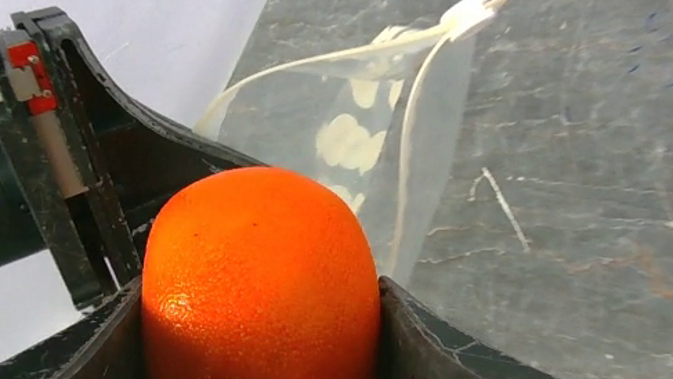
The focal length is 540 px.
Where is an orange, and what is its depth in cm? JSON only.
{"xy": [263, 309], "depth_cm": 11.0}
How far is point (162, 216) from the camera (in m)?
0.13
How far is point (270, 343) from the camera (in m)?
0.11
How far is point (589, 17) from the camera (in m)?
0.35
